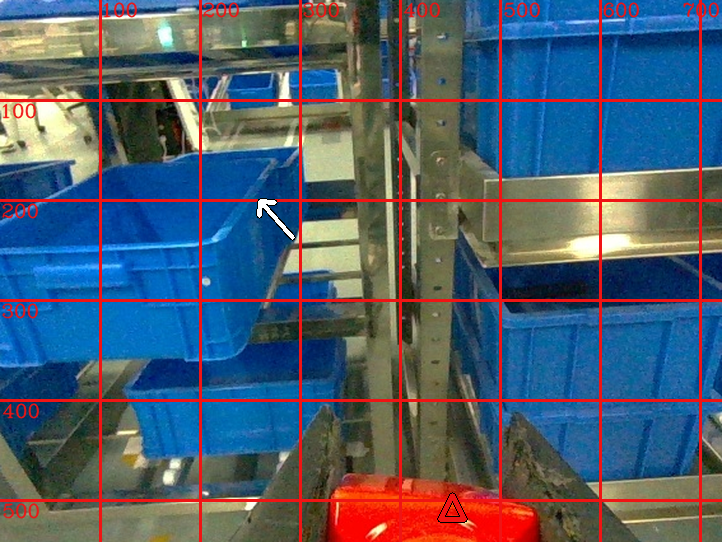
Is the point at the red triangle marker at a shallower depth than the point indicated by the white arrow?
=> Yes
